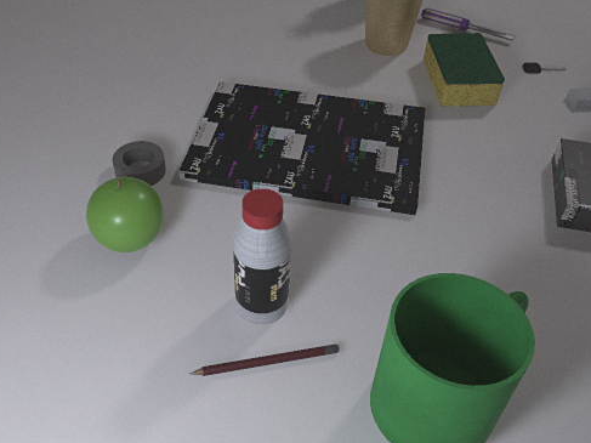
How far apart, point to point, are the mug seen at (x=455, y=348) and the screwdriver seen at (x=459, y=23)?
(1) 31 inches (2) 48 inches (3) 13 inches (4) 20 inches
(4)
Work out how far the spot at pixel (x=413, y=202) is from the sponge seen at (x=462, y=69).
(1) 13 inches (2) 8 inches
(2)
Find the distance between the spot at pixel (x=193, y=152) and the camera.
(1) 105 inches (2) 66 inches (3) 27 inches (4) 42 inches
(3)
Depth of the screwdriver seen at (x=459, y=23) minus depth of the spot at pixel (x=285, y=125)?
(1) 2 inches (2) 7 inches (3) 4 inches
(2)
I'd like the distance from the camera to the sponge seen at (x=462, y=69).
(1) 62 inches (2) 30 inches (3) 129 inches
(2)
